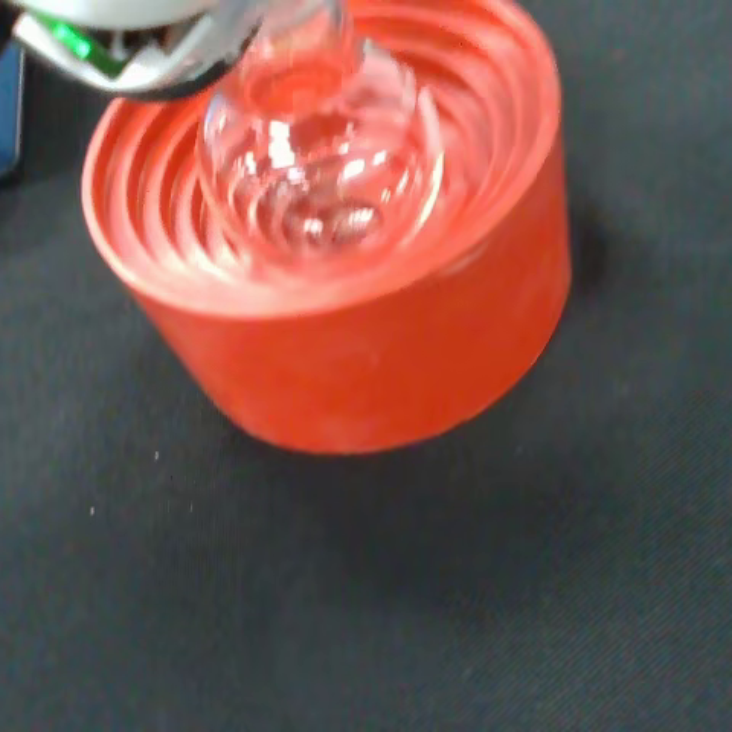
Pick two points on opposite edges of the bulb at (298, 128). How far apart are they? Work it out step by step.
Physical size ≈ 4.6 cm
Endpoints: (200, 128), (438, 128)
Size in pixels = 438 - 200 = 238 px
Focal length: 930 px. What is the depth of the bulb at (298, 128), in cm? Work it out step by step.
Depth = focal length · physical size / size in pixels = 930 · 4.6 / 238 = 18.0 cm
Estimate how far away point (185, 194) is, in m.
0.198
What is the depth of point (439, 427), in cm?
19.1
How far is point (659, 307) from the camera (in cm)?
19.7
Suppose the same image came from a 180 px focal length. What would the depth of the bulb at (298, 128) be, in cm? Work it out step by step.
Depth = focal length · physical size / size in pixels = 180 · 4.6 / 238 = 3.5 cm
